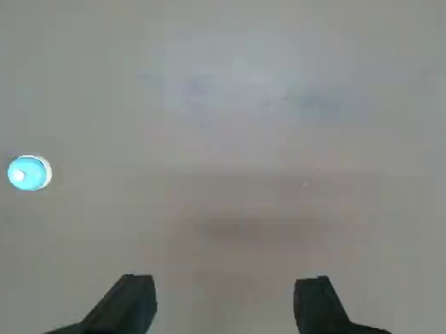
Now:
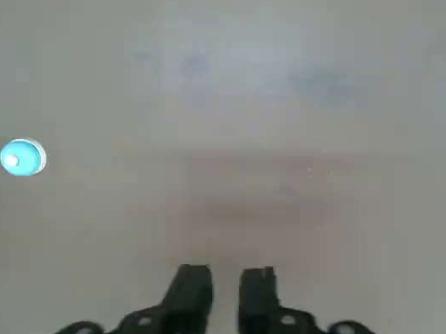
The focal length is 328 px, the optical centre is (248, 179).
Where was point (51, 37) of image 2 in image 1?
[61, 59]
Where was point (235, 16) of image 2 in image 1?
[236, 40]
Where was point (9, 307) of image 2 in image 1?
[8, 322]
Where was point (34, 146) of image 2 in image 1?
[41, 162]
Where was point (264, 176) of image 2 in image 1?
[264, 192]
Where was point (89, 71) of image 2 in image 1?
[96, 90]
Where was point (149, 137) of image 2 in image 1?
[152, 154]
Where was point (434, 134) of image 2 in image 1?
[428, 152]
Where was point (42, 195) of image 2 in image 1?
[46, 209]
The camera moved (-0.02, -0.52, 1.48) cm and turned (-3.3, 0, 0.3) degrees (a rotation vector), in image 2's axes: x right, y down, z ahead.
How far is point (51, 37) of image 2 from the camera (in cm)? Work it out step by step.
In image 1: (61, 59)
Lens distortion: small
Without the rotation = (61, 59) rotated by (3.3, 0, -0.3) degrees = (56, 38)
Parallax in x = 56 − 51 = 5 px, too small to triangulate
Depth by eye ≈ 51.3 cm
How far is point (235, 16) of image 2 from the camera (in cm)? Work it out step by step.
In image 1: (236, 40)
Lens distortion: small
Without the rotation = (236, 40) rotated by (3.3, 0, -0.3) degrees = (235, 17)
Parallax in y = 17 − 16 = 1 px, too small to triangulate
Depth by eye ≈ 51.2 cm
